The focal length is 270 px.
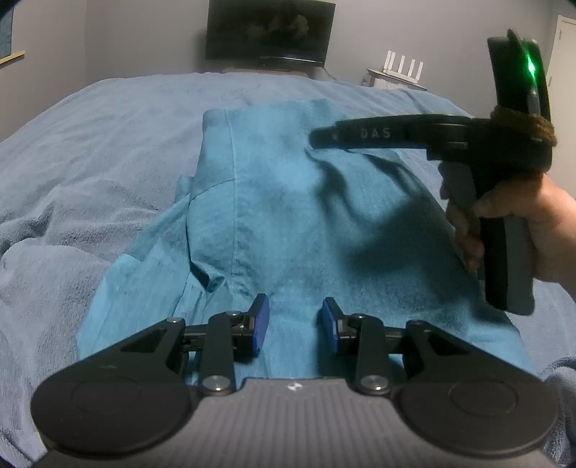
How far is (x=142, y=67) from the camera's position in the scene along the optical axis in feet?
5.105

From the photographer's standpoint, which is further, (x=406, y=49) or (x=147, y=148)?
(x=406, y=49)

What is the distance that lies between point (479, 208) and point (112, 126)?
2.021 ft

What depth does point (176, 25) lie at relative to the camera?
1.365 meters

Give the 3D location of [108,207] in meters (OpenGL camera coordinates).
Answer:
(-0.220, 0.040, -0.261)

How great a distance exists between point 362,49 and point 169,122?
174.5 cm

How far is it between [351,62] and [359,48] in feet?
0.441

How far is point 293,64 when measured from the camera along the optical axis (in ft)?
5.094

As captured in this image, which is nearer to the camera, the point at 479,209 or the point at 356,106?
the point at 479,209

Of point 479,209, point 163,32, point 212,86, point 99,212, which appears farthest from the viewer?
point 163,32

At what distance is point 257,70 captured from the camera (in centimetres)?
152.7

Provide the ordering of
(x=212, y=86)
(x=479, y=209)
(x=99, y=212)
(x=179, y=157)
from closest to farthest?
(x=479, y=209), (x=99, y=212), (x=179, y=157), (x=212, y=86)

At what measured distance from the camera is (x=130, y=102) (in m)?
0.551

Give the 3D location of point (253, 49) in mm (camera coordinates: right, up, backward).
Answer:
(-266, 1256, -1429)

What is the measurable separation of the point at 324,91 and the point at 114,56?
6.518 feet

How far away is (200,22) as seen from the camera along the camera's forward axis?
1384 millimetres

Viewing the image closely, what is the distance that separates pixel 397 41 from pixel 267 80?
143.5 centimetres

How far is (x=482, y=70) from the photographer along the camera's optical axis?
59.57 inches

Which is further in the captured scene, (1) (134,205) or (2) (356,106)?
(2) (356,106)

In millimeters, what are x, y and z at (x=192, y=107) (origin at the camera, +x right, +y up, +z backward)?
(-232, 307, -532)

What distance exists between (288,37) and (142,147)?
155.5cm

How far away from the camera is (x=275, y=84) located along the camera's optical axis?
75.2 centimetres

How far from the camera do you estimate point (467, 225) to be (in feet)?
0.606
